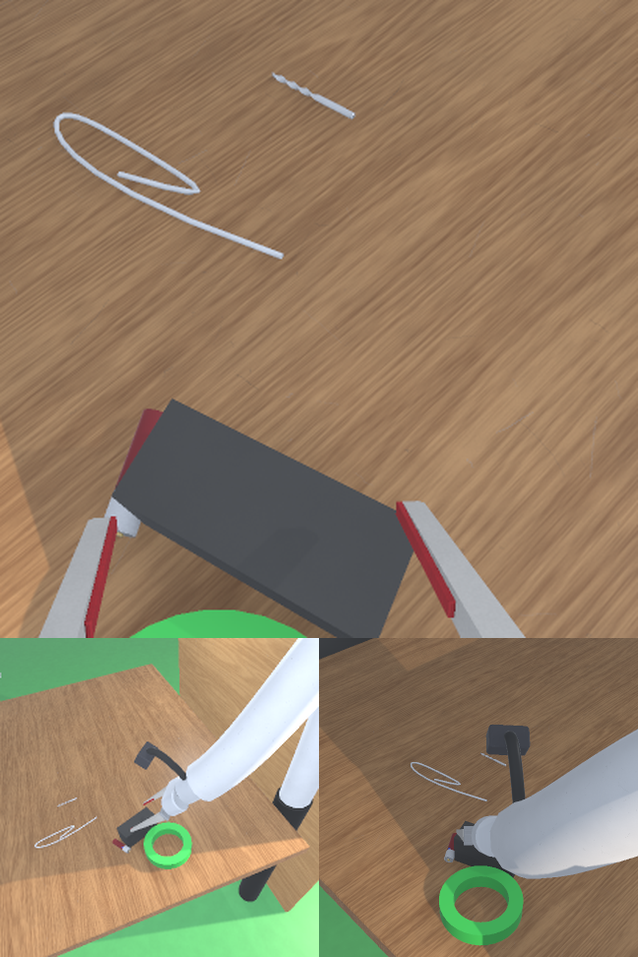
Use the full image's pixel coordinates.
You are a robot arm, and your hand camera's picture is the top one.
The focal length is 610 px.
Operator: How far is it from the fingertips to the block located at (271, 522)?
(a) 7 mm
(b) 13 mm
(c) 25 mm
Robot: (c) 25 mm
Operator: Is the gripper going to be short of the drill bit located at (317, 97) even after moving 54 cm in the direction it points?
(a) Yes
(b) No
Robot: (b) No
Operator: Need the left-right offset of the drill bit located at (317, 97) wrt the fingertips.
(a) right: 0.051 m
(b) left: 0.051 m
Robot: (a) right: 0.051 m
